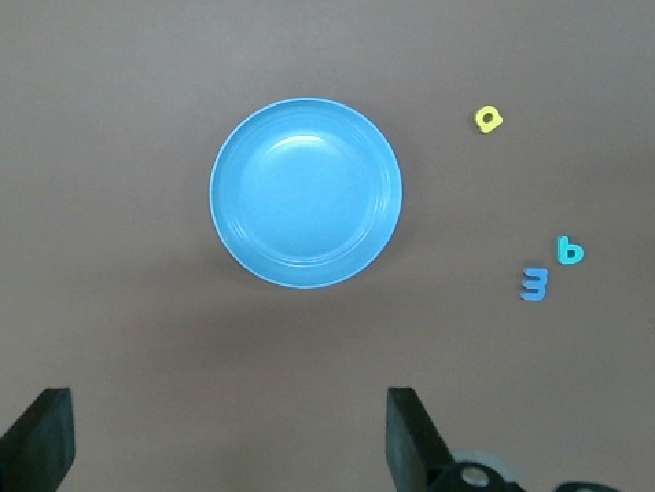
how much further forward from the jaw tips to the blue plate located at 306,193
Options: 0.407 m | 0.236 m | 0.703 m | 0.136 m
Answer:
0.407 m
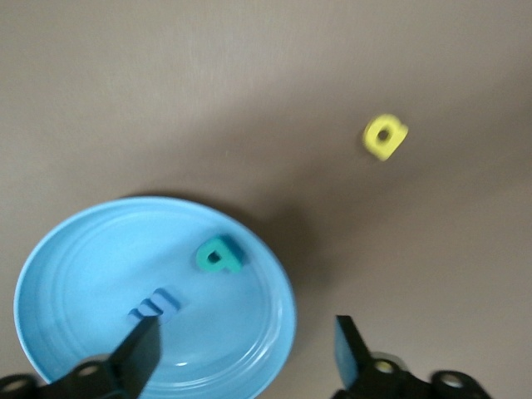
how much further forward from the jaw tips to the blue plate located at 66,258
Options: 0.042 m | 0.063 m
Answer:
0.063 m
